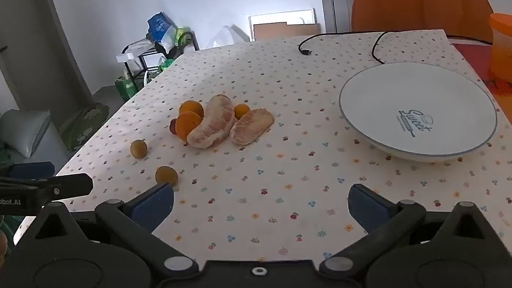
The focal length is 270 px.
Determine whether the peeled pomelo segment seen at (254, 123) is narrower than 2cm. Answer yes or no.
no
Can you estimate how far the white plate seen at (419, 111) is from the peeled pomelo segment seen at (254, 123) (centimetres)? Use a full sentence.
The white plate seen at (419, 111) lies at a distance from the peeled pomelo segment seen at (254, 123) of about 22cm.
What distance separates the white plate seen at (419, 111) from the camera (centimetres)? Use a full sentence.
The camera is separated from the white plate seen at (419, 111) by 32cm.
